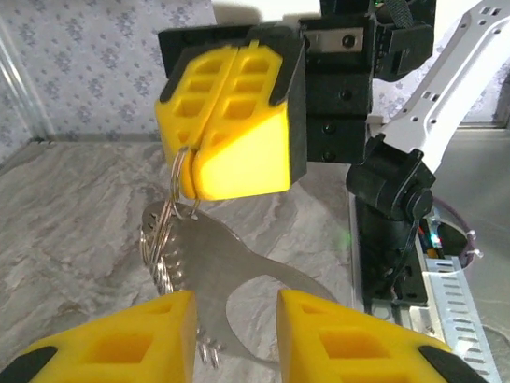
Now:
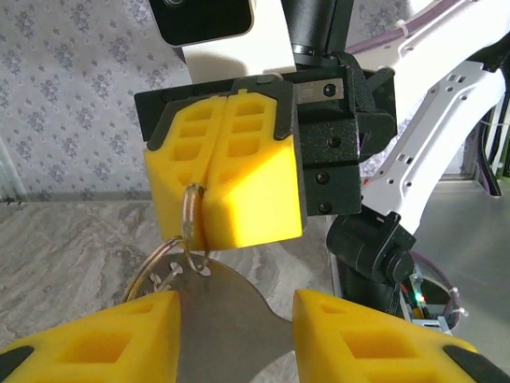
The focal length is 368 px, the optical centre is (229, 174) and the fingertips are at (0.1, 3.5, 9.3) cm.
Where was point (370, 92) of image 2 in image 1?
[407, 8]
